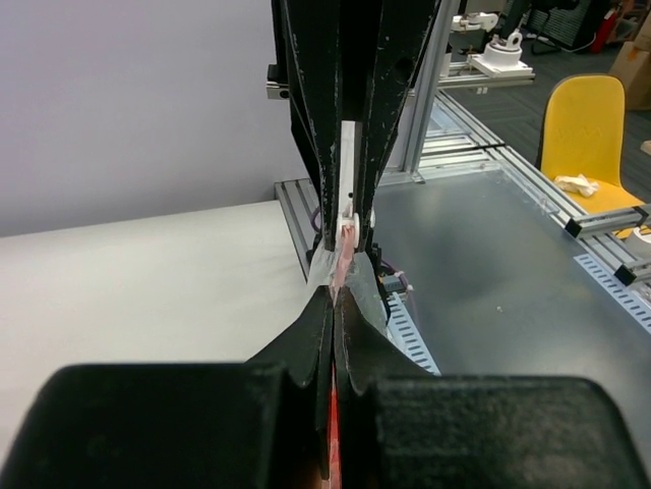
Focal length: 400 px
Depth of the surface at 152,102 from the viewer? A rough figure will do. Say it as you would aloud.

sixty-three centimetres

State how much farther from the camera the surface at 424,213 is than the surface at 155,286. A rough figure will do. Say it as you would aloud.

seventeen centimetres

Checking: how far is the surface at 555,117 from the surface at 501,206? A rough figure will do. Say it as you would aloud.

eighty-four centimetres

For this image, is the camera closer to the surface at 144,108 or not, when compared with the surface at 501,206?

yes

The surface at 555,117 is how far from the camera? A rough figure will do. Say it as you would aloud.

one hundred forty centimetres

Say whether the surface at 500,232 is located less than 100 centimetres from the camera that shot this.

yes

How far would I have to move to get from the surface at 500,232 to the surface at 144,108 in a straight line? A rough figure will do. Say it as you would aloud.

sixty-six centimetres

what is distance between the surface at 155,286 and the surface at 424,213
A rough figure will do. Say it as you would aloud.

fifty centimetres

